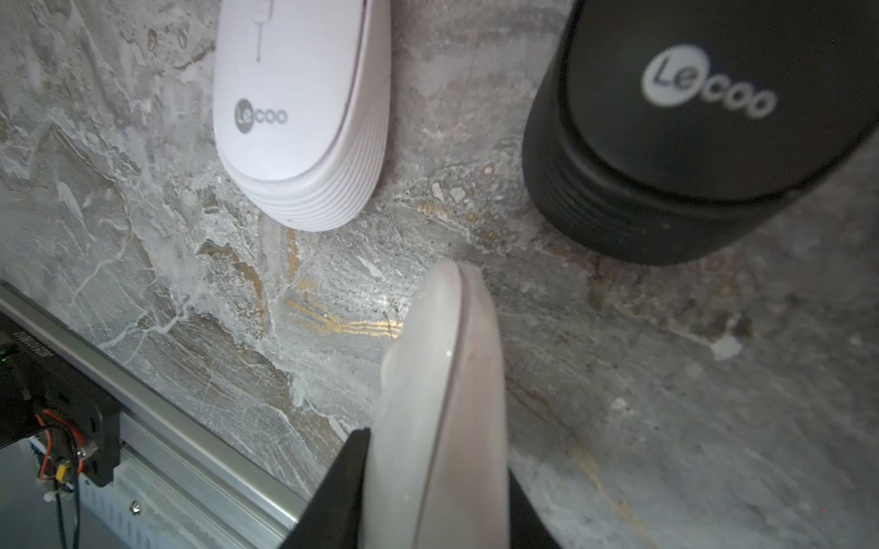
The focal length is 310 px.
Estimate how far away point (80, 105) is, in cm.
17.2
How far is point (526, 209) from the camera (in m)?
0.099
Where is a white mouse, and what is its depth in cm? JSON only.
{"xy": [303, 54], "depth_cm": 8.8}
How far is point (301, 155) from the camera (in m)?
0.092
